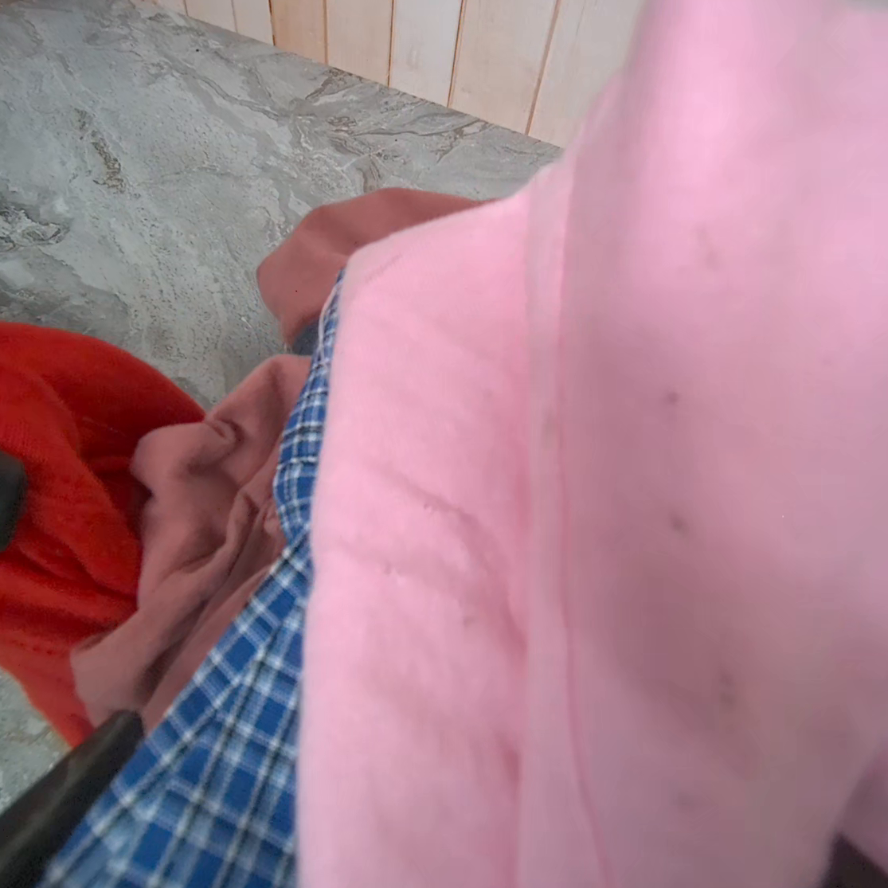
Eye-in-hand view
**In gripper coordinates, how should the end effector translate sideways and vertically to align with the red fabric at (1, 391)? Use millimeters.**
left by 64, up by 54

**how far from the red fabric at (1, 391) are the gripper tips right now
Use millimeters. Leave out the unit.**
86

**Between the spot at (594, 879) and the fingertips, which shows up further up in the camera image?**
the fingertips

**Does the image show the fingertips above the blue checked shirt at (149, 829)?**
yes

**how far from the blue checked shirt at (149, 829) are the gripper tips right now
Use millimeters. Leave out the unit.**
43

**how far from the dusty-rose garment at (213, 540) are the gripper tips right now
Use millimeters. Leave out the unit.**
51

